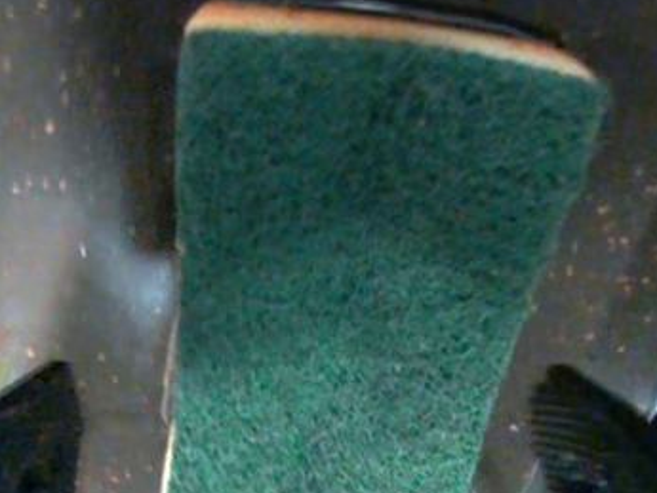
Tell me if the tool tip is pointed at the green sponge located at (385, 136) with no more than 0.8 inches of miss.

no

